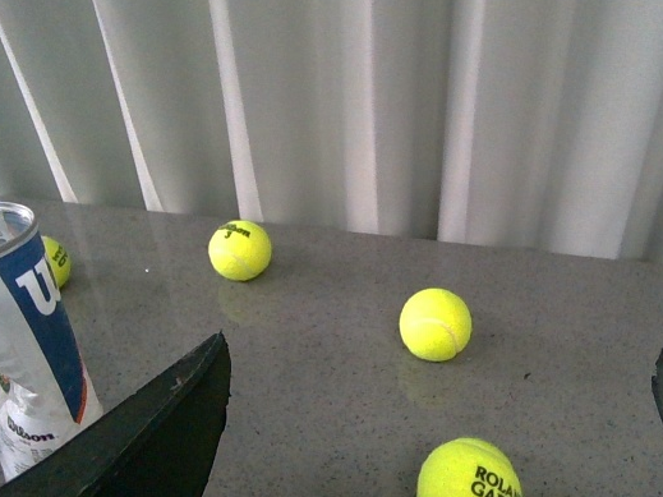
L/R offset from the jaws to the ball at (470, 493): right 40 millimeters
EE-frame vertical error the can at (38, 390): down 143 millimeters
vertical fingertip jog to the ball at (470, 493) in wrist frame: down 224 millimeters
